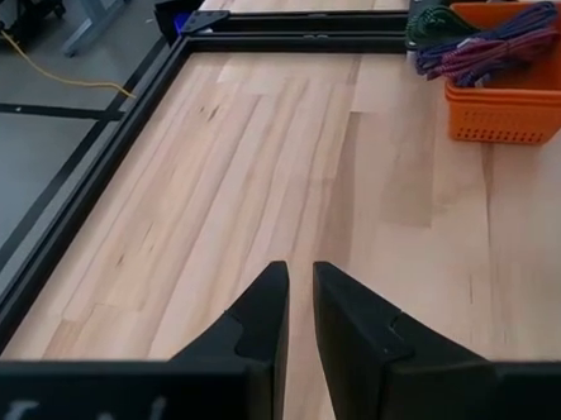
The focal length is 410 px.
**sideways offset the orange bin at <517, 110> vs gripper
Tell me briefly.**
It's 21.3 centimetres right.

**In this picture, how far from the camera is the orange bin at <517, 110>? Tell me briefly.**
Looks like 36.2 centimetres.

